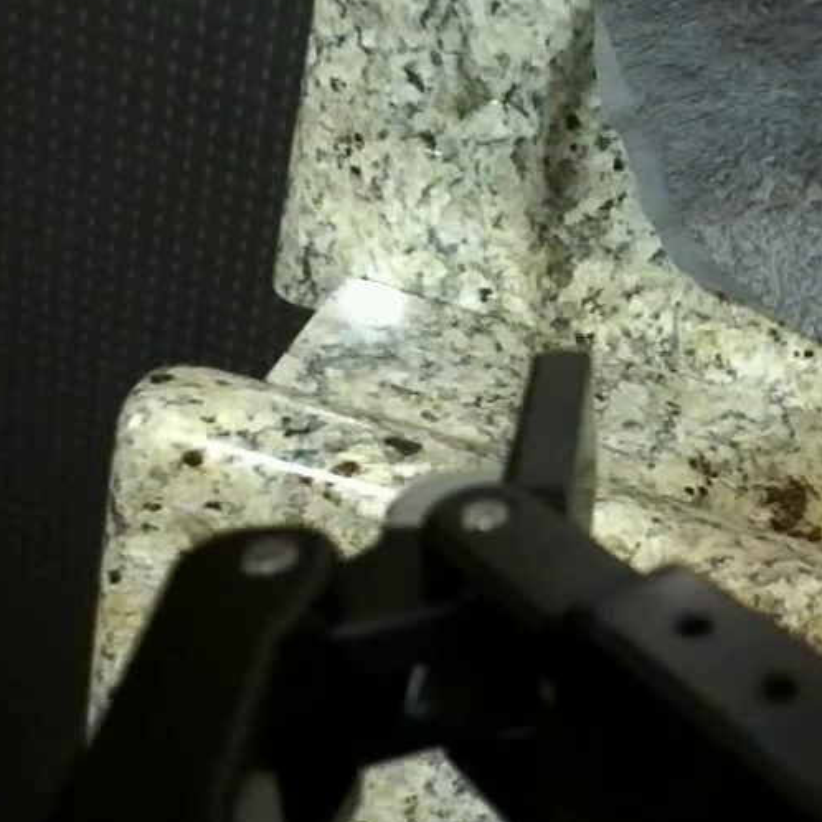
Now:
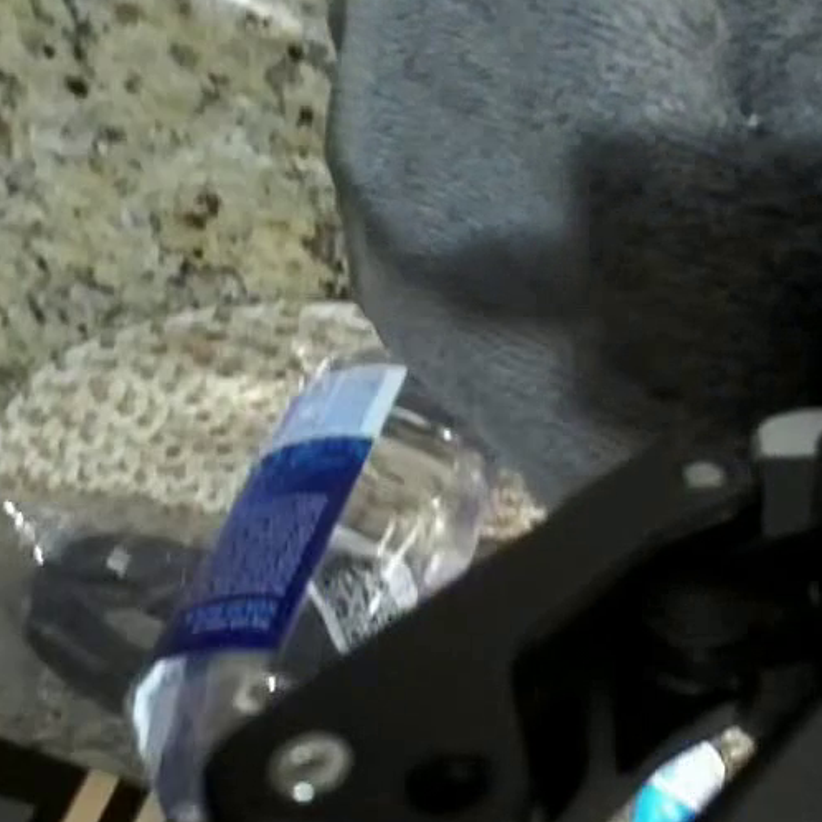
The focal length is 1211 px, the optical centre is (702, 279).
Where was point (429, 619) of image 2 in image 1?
on the gripper
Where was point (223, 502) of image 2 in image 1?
out of view
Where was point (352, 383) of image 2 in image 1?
out of view
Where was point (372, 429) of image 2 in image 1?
out of view
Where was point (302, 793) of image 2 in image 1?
on the gripper
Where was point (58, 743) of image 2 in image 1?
out of view
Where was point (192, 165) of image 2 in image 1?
hidden
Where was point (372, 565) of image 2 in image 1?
out of view
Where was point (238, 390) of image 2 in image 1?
out of view
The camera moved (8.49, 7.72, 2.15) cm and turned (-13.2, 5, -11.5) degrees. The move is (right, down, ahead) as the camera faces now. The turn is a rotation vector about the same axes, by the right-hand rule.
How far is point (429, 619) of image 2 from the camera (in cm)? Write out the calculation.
In image 1: it moves with the camera, so can't triangulate
Depth ≈ 9.9 cm
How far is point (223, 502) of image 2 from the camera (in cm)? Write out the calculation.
In image 1: out of view, so can't triangulate
Depth ≈ 43.7 cm
